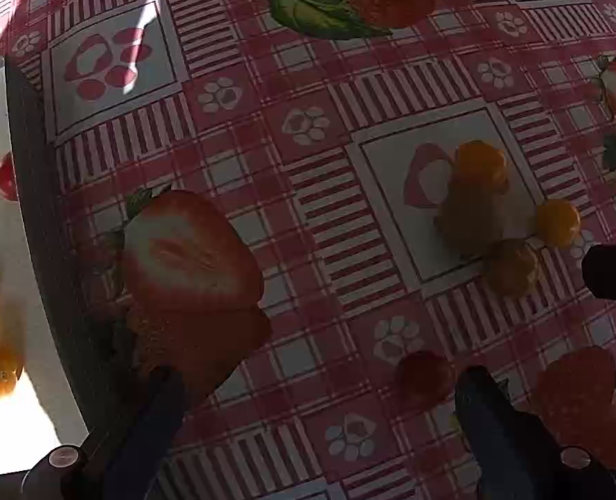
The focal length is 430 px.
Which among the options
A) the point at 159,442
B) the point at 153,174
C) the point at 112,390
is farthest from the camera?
the point at 153,174

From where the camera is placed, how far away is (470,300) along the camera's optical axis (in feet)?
0.518

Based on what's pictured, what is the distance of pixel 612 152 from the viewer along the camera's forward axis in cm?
17.4

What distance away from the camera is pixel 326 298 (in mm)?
158

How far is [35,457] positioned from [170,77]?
0.178 m

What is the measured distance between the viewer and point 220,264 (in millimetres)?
161

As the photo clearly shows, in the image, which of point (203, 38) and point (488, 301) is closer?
point (488, 301)

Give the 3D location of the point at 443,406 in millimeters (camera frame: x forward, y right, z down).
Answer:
(150, 51, 59)

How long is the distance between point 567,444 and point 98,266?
210 millimetres

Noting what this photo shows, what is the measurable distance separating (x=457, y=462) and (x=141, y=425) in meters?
0.122

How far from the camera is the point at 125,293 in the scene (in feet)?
0.517

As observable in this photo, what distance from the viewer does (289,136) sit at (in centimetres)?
17.2

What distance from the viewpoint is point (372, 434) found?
14.8 cm

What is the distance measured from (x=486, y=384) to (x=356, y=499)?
0.278 feet

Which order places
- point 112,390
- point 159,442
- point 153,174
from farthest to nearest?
point 153,174
point 112,390
point 159,442

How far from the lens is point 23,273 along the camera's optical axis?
0.155 meters

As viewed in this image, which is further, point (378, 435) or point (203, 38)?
point (203, 38)

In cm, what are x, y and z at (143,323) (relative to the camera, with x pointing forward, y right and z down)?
(15.5, -6.4, 2.8)

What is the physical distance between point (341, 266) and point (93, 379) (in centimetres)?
10.1

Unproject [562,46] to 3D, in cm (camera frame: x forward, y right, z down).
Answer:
(18.7, 14.0, -11.4)

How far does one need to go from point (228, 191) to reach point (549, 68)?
0.173 meters

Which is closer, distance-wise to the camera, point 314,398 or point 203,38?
point 314,398

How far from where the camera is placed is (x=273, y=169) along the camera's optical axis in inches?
6.64
